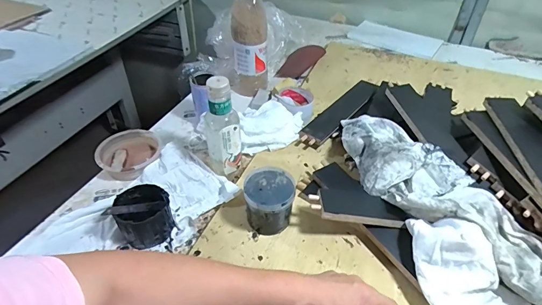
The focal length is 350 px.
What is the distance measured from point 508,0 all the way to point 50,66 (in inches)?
54.93

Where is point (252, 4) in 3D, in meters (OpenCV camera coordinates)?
(-0.042, -0.348, 0.814)

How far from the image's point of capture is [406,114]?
0.711m

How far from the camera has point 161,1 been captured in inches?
59.08

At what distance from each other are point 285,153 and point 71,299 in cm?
52.0

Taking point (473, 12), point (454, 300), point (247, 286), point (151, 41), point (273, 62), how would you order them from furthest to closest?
point (151, 41) → point (473, 12) → point (273, 62) → point (454, 300) → point (247, 286)

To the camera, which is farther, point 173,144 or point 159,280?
point 173,144

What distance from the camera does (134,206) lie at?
0.540 meters

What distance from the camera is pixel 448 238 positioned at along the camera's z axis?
1.555 feet

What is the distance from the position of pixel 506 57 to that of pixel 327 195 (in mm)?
971

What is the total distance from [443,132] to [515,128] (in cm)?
11.6

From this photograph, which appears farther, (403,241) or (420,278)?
(403,241)

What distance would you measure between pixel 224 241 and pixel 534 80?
1030 mm

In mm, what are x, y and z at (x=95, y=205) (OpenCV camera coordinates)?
(-310, 95, 616)

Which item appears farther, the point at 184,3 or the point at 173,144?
the point at 184,3

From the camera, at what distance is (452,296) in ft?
1.525

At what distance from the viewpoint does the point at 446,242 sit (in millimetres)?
471

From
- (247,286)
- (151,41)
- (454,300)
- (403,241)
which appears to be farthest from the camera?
(151,41)

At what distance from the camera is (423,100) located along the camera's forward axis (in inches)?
29.73

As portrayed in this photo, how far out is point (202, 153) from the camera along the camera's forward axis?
2.470 ft

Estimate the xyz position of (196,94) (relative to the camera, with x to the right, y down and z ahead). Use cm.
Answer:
(-16.7, -13.0, 78.0)

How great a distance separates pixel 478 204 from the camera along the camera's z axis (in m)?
0.507

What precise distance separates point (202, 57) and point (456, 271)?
0.792 m
